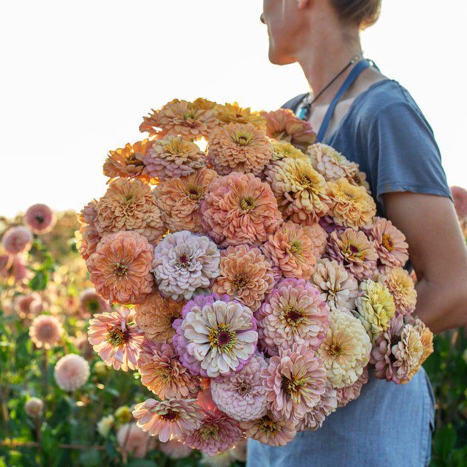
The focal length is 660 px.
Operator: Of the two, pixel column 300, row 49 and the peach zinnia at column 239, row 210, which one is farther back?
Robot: pixel column 300, row 49
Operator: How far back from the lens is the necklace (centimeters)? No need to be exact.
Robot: approx. 124 centimeters
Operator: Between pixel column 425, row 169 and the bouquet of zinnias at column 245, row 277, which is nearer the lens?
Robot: the bouquet of zinnias at column 245, row 277
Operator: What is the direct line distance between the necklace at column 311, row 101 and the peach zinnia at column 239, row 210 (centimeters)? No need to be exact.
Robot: approx. 52 centimeters
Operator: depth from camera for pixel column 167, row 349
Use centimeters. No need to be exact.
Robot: approx. 77 centimeters
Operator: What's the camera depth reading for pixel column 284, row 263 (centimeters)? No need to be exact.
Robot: approx. 79 centimeters
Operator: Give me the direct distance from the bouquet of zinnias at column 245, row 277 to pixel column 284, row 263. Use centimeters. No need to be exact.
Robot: approx. 5 centimeters
